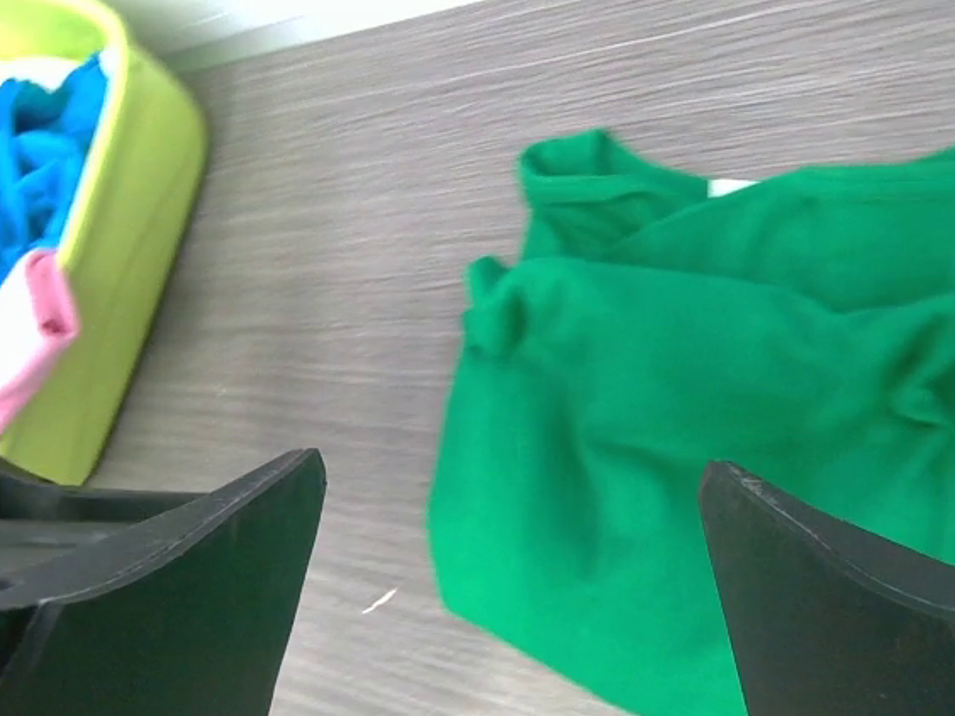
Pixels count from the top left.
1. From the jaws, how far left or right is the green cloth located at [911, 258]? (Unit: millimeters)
140 millimetres to the right
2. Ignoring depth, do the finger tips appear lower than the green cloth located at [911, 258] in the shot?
yes
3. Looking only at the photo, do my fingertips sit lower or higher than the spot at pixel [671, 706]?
higher
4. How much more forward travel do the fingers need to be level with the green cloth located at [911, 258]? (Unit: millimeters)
103 millimetres
